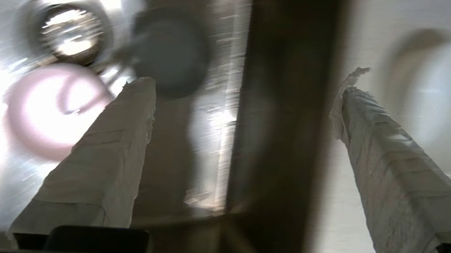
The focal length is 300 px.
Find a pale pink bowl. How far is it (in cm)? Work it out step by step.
Pixel: (54, 108)
Edges: (20, 144), (83, 67)
Size in the image = sqrt((83 - 20)^2 + (144 - 67)^2) = 99 px
True size: about 12.3 cm
Depth = focal length * true size / size in the image = 300 * 12.3 / 99 = 37.3 cm
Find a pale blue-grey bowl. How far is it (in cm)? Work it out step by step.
Pixel: (169, 51)
Edges: (160, 95), (180, 8)
Size in the image = sqrt((180 - 160)^2 + (95 - 8)^2) = 89 px
True size: about 12.2 cm
Depth = focal length * true size / size in the image = 300 * 12.2 / 89 = 41.1 cm
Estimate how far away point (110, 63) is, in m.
0.386
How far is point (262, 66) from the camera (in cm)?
40.5
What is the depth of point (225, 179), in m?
0.468
